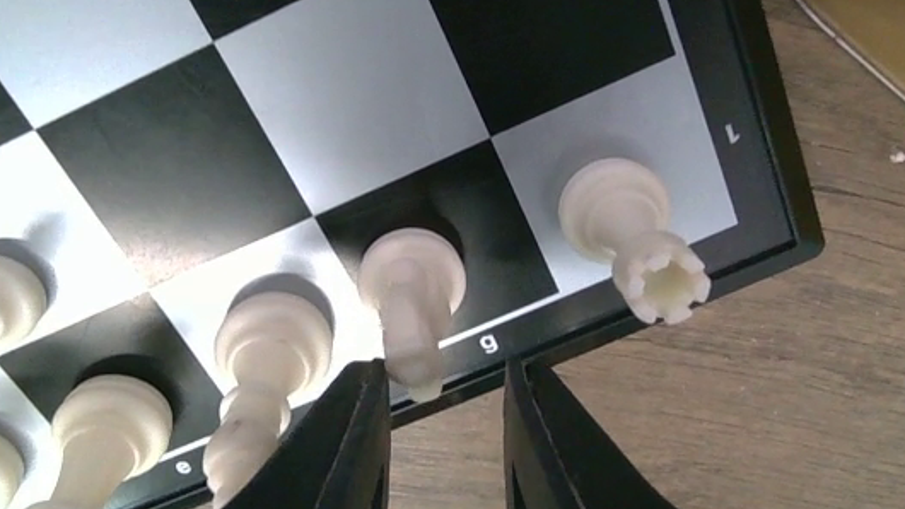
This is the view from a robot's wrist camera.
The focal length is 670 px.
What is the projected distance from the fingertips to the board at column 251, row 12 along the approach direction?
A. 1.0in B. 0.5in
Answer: A
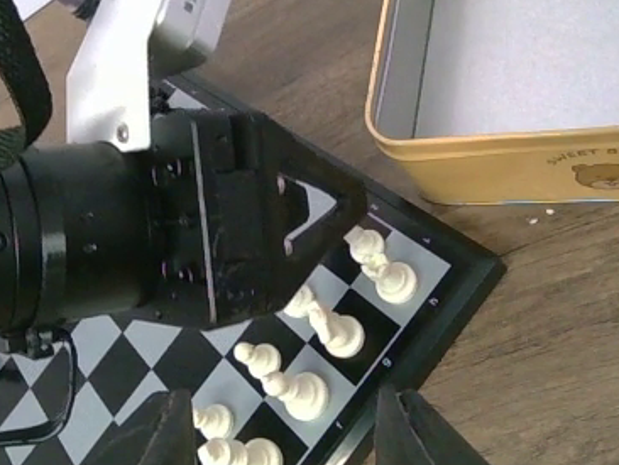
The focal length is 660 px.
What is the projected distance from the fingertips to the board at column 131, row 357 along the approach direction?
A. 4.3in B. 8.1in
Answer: B
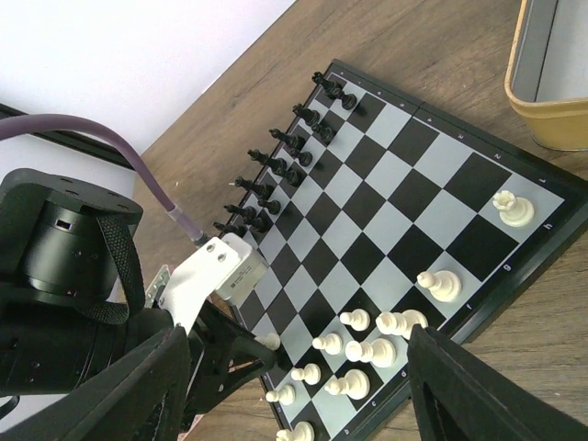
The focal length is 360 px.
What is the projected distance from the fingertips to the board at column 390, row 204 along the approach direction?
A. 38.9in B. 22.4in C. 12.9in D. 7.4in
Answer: D
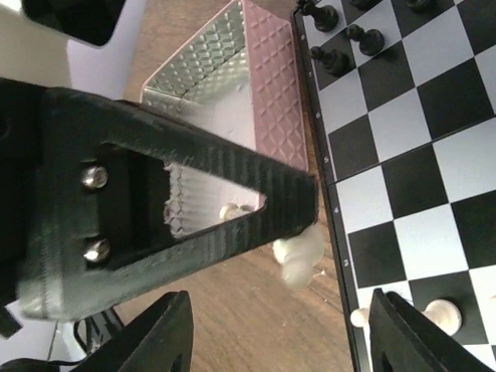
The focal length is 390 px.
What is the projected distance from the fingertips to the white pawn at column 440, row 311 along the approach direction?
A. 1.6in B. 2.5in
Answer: B
